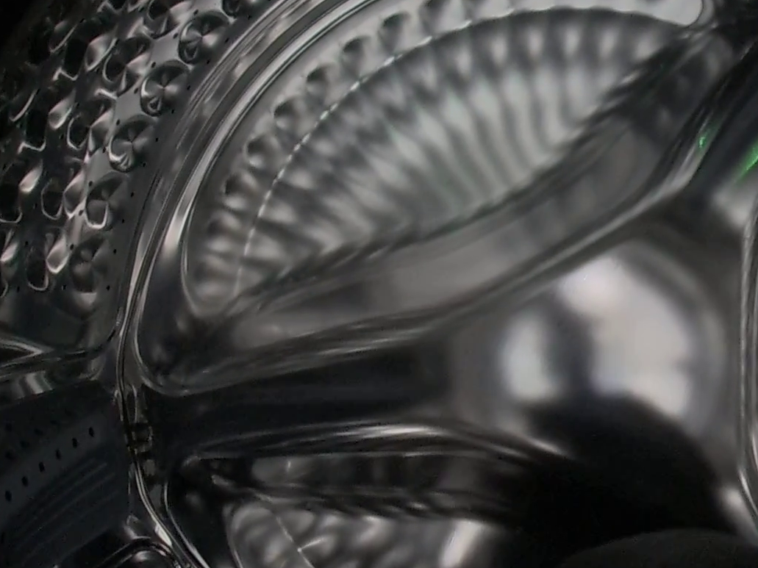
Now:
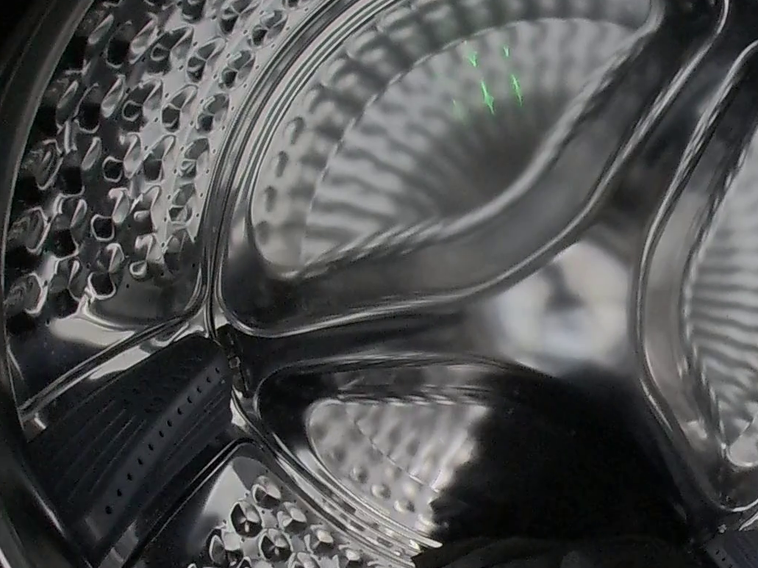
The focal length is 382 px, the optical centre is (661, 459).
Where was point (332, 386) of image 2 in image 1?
[268, 478]
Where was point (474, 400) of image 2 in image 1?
[465, 513]
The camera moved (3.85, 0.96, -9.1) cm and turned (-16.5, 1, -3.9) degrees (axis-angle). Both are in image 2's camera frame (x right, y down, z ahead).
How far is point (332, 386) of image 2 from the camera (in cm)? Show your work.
Match in image 1: (268, 478)
Lens distortion: too large to triangulate
Depth by eye ≈ 20.7 cm
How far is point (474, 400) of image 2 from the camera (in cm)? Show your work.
Match in image 1: (465, 513)
Lens distortion: too large to triangulate
Depth by eye ≈ 23.9 cm
